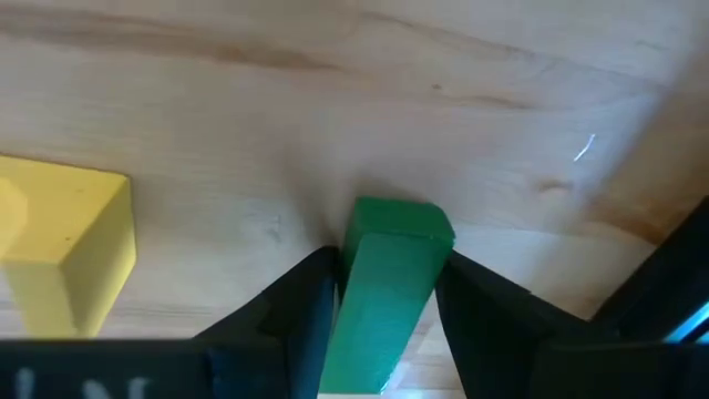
(1) Measured directly from the gripper's fingertips, is the small yellow block located at [61, 249] more than 17 cm away? Answer in JSON.
Solution: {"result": false}
(2) Given the location of the bright green block located at [390, 278], what camera-frame translation (left/right, up/down, forward/back) would bring the small yellow block located at [61, 249] to it? (Unit: cm) Round it. Count right and up and forward as positive. Answer in JSON.
Solution: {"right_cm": 7, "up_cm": -1, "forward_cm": 2}
